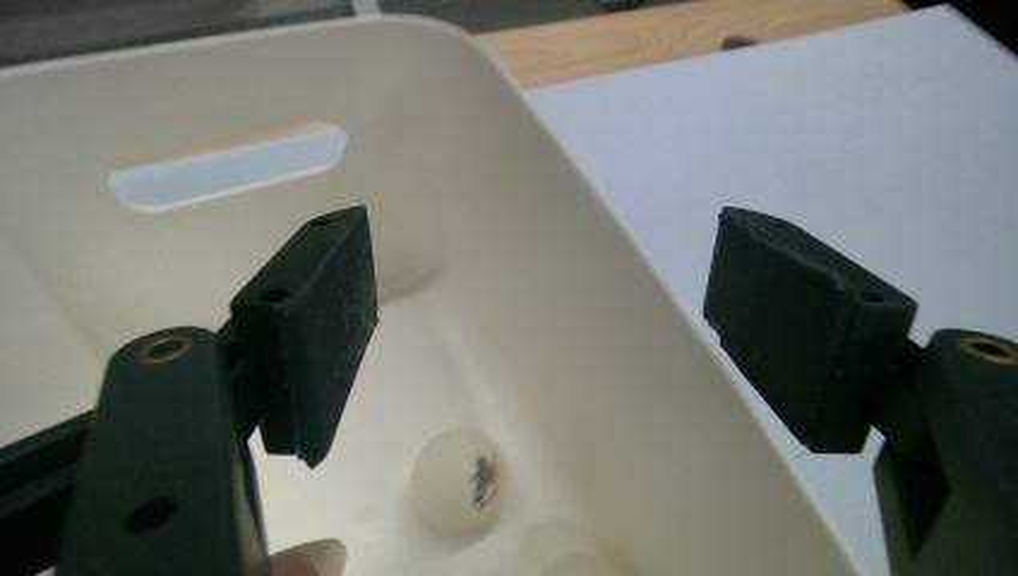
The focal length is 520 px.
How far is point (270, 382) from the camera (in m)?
0.079
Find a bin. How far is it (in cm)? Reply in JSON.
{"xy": [243, 99], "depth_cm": 17.8}
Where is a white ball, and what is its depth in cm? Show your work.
Position in the image: (459, 476)
Edge pixels: (423, 448), (496, 521)
Apparent size = sqrt((496 - 423)^2 + (521 - 448)^2) = 103 px
Physical size: about 4.6 cm
Depth = focal length * physical size / apparent size = 520 * 4.6 / 103 = 23.2 cm
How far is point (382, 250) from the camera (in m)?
0.260
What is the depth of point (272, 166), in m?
0.315
